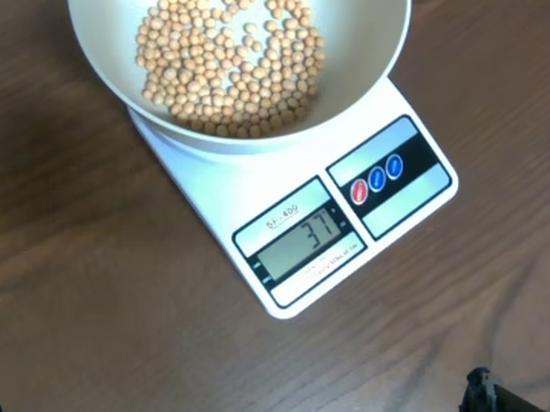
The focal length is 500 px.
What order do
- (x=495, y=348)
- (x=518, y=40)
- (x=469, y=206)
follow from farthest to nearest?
(x=518, y=40) > (x=469, y=206) > (x=495, y=348)

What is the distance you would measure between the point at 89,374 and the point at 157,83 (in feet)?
0.580

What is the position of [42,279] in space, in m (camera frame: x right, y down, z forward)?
(-0.144, 0.045, 0.294)

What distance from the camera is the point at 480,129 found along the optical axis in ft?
1.187

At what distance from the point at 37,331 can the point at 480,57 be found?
354mm

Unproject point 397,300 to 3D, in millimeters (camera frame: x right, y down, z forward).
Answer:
(77, 61, 323)

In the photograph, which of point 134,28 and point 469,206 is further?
point 469,206

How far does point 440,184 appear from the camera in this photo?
13.09 inches

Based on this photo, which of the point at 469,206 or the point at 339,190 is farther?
the point at 469,206

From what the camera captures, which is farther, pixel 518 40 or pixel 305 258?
pixel 518 40

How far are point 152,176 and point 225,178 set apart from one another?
5.3cm

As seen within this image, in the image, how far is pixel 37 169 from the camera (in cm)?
31.0

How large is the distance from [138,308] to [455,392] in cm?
20.4

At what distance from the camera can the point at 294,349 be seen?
0.306 metres

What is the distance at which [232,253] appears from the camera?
296 mm

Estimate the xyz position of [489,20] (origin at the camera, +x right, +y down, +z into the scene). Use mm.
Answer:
(156, -135, 385)

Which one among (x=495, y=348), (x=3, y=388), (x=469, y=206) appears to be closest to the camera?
(x=3, y=388)

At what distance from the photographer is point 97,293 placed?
0.296 m

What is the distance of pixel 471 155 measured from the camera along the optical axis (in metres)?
0.356

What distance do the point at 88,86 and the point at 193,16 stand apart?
8.8cm

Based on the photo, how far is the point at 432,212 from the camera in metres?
0.328

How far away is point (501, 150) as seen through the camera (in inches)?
14.17

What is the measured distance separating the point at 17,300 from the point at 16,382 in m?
0.048
